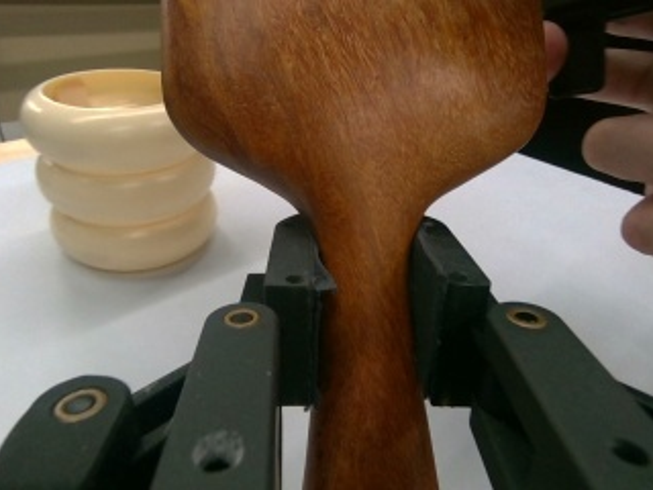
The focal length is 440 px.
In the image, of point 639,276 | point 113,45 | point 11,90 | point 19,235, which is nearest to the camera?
point 19,235

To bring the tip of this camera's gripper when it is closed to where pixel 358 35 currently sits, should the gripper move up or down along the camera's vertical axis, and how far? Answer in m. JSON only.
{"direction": "up", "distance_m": 0.041}

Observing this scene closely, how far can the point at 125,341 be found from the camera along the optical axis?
0.219 meters

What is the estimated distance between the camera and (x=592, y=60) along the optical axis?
14.8 cm

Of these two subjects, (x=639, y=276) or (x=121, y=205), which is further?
(x=639, y=276)

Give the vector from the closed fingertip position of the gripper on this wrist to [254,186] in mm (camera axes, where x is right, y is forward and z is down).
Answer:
(-67, 254, -55)

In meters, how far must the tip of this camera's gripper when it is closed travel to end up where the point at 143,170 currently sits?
0.161

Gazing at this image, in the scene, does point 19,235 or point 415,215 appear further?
point 19,235

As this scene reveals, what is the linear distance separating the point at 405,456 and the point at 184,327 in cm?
17.9

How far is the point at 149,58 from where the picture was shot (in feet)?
4.781

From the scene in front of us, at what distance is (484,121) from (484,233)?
0.274 m

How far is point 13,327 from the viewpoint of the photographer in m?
0.219

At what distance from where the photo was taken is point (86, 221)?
0.791ft

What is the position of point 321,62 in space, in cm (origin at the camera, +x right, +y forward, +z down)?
(-0.1, 7.3, -3.0)

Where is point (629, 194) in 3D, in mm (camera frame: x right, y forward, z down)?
(275, 410, -46)

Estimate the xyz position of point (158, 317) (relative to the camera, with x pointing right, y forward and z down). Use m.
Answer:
(-0.091, 0.235, 0.039)

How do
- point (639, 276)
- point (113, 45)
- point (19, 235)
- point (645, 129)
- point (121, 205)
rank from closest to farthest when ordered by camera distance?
point (645, 129)
point (121, 205)
point (19, 235)
point (639, 276)
point (113, 45)

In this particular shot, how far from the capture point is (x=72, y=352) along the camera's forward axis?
0.210m

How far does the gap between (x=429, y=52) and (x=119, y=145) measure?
186mm

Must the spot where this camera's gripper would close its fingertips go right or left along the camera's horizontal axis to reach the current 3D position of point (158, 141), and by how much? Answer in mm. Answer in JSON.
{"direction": "left", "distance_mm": 92}

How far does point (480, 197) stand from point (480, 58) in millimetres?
328

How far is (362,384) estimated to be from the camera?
7.5 centimetres

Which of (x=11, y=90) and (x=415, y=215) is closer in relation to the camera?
(x=415, y=215)

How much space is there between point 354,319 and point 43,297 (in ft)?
0.755

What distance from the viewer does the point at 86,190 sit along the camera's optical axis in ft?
0.751

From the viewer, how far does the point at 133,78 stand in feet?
0.898

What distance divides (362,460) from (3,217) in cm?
32.5
